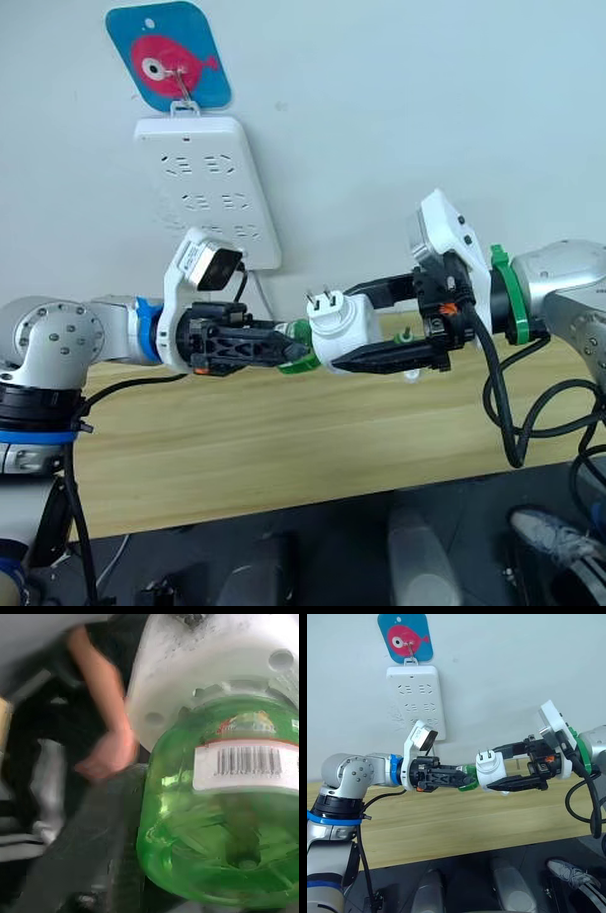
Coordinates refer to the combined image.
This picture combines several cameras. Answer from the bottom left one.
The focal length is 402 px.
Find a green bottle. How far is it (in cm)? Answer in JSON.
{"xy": [247, 811], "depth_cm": 6.8}
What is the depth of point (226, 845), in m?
0.07
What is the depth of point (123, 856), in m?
0.07
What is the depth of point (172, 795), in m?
0.07
